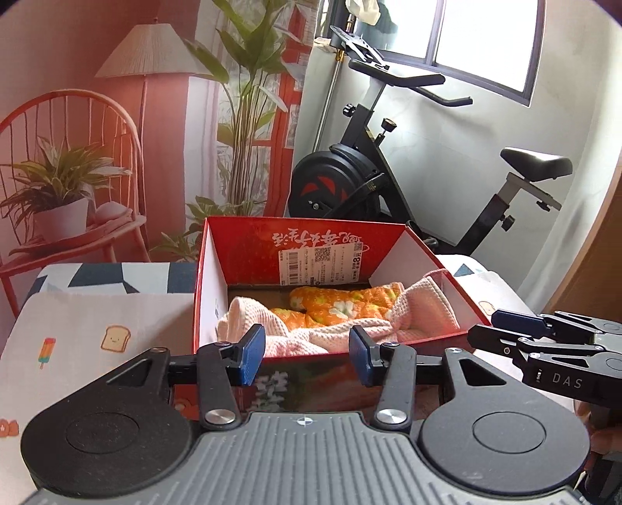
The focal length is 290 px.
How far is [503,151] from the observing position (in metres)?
0.690

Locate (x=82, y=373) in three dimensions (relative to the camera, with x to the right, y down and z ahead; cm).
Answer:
(-28.1, 14.1, 26.7)

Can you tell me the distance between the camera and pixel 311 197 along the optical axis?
1248 millimetres

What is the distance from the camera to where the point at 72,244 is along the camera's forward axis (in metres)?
0.523

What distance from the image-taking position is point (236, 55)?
0.583 metres

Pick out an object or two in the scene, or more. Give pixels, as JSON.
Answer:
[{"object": "pink towel", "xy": [341, 329]}, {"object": "red box", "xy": [209, 279]}]

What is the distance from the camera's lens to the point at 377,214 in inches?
43.10

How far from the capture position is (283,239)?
0.410 meters

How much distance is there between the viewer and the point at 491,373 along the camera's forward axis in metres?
0.072

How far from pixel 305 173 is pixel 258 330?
3.859ft

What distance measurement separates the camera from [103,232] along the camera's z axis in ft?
1.915

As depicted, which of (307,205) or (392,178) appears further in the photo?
(307,205)

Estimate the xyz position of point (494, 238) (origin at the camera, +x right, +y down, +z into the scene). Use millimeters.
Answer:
(785, -97, 1015)

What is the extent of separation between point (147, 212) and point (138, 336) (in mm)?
433

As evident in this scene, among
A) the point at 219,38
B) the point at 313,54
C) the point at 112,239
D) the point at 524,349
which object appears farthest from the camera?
the point at 313,54

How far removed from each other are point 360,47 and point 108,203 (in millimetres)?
998

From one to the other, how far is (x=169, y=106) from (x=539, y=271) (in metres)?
1.241

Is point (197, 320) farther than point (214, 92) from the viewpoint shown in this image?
No
